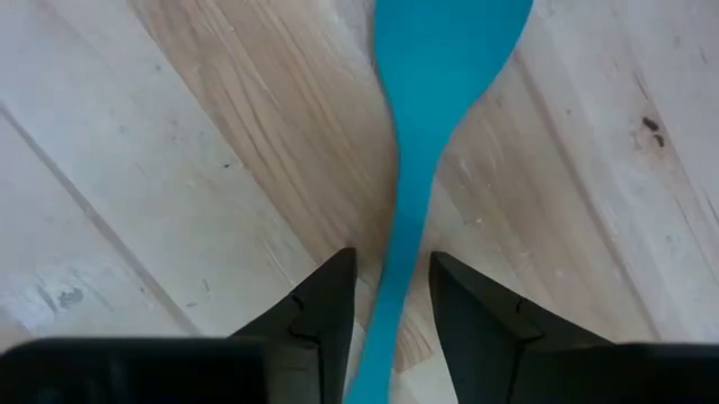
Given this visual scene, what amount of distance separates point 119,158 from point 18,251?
1.68 inches

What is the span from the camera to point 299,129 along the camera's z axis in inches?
3.78

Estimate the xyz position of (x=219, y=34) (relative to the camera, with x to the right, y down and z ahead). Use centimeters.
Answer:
(-3.5, -4.2, 9.0)

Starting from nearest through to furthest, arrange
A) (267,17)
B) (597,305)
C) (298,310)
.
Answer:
(298,310)
(267,17)
(597,305)

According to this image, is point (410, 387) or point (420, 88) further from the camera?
point (410, 387)

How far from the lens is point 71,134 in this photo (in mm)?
95

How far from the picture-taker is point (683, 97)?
0.313 ft

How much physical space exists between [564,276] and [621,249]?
1.8cm

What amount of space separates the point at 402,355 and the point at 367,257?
0.04 m

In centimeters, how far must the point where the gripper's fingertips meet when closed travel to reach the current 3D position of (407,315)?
1.6

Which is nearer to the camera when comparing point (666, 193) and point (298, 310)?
point (298, 310)

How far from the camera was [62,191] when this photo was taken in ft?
0.33

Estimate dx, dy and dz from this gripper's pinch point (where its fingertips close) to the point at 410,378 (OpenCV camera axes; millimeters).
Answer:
(6, 38, 8)

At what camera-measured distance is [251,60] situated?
0.300 ft

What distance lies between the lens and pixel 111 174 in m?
0.10

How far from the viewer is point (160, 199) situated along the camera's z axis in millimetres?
100

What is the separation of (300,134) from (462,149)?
4.3 centimetres

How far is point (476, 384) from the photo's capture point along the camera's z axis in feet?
0.24

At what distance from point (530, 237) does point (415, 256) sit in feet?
0.11

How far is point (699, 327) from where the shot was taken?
114mm

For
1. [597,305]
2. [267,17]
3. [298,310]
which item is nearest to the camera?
[298,310]

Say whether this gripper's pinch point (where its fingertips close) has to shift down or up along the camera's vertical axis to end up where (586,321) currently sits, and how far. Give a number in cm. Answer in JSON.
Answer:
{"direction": "down", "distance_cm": 1.8}

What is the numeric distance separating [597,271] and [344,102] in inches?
3.51

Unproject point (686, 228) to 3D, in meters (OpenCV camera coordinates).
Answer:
(0.095, 0.007, 0.105)

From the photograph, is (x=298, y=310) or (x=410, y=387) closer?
(x=298, y=310)

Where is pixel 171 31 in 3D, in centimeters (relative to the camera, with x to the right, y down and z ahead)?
(-4.6, -4.3, 8.9)

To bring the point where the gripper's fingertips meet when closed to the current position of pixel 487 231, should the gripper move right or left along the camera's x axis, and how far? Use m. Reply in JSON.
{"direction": "right", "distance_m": 0.026}
